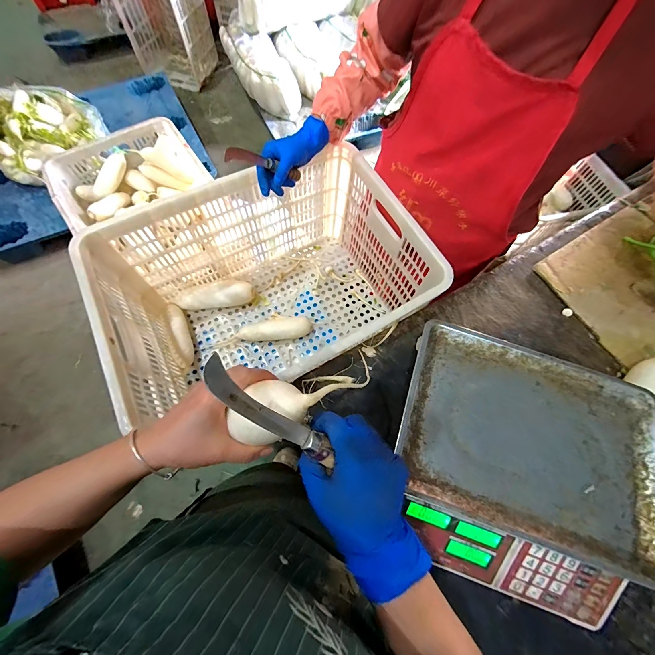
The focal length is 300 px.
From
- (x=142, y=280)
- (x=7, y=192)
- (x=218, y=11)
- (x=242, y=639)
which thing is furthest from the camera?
(x=218, y=11)

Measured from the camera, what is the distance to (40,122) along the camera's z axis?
57.59 inches

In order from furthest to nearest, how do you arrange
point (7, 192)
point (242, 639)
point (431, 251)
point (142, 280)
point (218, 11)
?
point (218, 11) > point (7, 192) > point (142, 280) > point (431, 251) > point (242, 639)

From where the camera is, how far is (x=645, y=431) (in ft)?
1.345

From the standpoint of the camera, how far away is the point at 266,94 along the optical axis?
1.644 metres

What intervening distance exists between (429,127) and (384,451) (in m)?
0.488

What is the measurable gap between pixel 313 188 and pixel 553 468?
70.8 cm

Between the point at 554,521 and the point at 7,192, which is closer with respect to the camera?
the point at 554,521

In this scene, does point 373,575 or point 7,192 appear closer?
point 373,575

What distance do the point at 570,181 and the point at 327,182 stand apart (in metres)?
1.003

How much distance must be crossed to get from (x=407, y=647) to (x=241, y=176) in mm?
713

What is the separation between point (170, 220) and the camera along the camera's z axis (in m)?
0.613

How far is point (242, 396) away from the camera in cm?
23.4

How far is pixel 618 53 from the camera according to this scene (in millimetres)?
385

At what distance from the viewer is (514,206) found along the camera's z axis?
0.494 m

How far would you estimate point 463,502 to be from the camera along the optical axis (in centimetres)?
36.7

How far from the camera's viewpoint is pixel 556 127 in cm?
40.1

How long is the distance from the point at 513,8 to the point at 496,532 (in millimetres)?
653

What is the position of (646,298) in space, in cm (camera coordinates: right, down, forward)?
(63.4, -5.8, 59.5)

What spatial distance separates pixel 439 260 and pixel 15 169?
6.383ft

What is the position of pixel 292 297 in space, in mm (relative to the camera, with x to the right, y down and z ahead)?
(-100, -85, 844)

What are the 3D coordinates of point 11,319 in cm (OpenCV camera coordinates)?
(-144.6, -3.6, 137.0)
